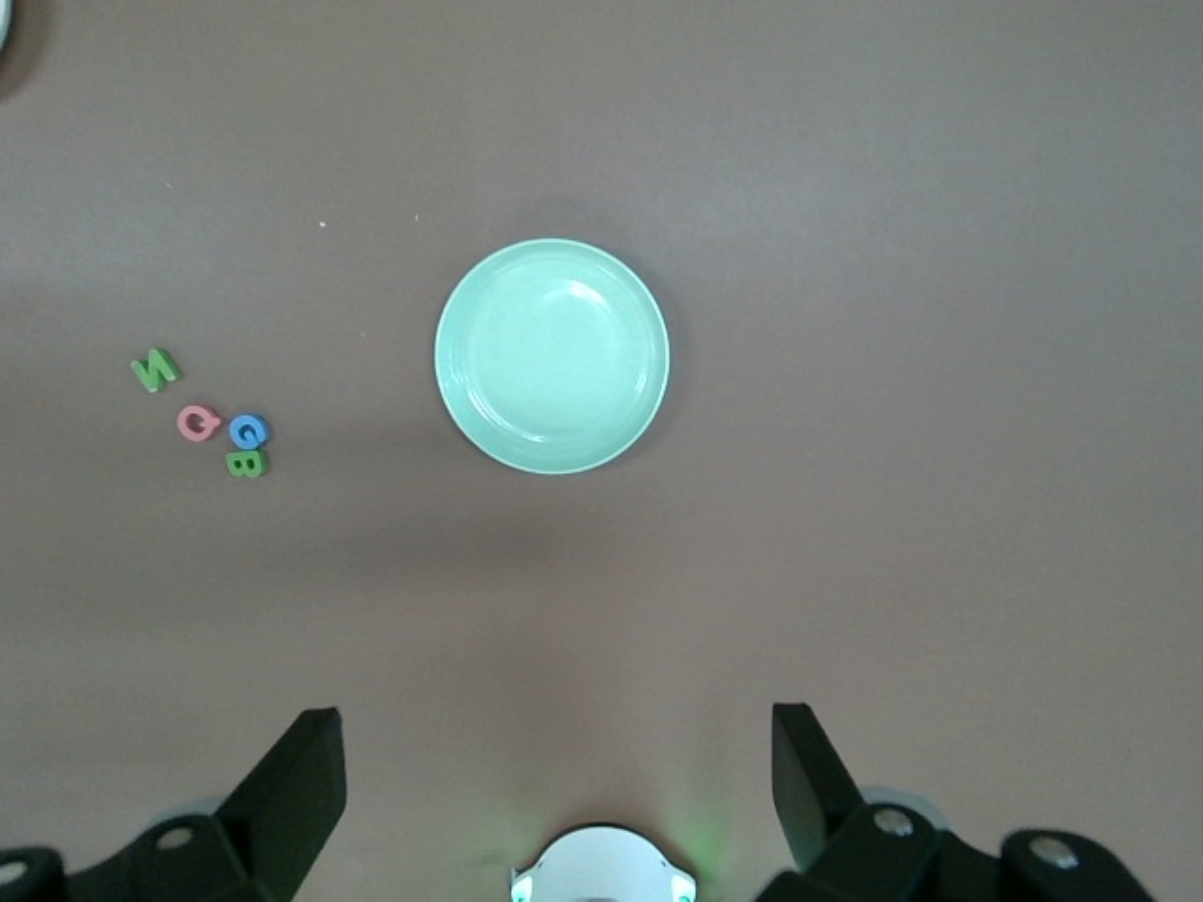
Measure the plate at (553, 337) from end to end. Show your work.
True size ≈ 19.7 cm
Edges: (468, 273), (635, 439)
Size in pixels = √((635 − 468)² + (439 − 273)²) = 235 px
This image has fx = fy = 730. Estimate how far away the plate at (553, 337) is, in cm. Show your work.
Depth = focal length × true size / size in pixels = 730 × 19.7 / 235 = 61.2 cm
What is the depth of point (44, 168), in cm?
61.6
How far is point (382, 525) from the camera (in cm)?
67.4
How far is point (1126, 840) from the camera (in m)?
0.722
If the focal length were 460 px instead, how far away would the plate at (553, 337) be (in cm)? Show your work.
Depth = focal length × true size / size in pixels = 460 × 19.7 / 235 = 38.6 cm
